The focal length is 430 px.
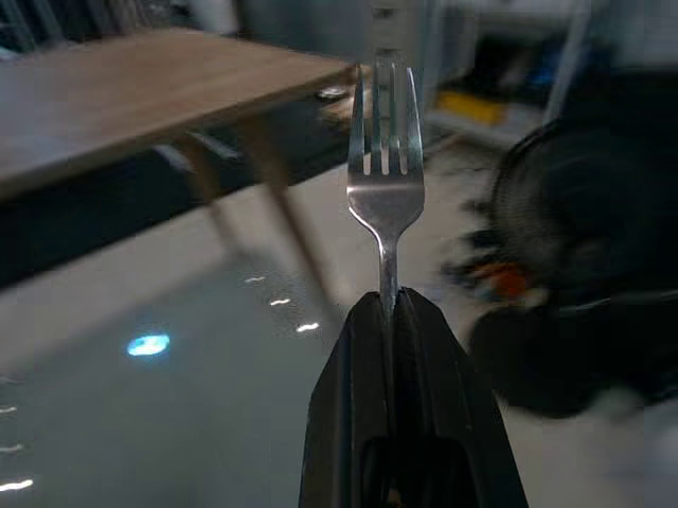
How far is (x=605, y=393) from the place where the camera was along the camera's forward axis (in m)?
0.872

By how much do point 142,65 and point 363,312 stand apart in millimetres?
924

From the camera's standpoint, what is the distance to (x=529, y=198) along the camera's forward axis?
2.493 feet

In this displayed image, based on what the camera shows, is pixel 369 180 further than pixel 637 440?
No

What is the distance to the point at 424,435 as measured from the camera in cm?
6.8

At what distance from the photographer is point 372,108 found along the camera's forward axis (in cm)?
13.4

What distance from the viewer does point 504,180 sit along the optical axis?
0.760m

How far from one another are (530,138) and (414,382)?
776 millimetres

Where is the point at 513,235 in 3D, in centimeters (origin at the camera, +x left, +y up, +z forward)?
(-30.2, 2.4, 77.3)

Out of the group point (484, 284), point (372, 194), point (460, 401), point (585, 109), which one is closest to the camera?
point (460, 401)

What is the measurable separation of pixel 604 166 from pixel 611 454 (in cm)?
52.1

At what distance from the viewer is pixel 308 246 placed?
31.15 inches

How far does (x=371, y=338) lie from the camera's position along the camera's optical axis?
0.275 feet

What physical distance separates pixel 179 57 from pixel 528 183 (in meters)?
0.696

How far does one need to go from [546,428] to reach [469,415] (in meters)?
0.907

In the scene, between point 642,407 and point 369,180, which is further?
point 642,407

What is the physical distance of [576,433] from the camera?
82.4 centimetres

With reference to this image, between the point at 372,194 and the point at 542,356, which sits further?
the point at 542,356

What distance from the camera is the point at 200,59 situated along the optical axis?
0.826 metres

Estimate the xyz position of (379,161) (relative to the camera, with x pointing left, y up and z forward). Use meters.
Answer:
(-0.011, 0.026, 0.129)

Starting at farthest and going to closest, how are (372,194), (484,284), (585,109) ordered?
(484,284), (585,109), (372,194)

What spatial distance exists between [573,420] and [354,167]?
2.974ft

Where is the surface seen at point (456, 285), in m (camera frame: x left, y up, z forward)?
(-0.299, -0.097, 1.156)
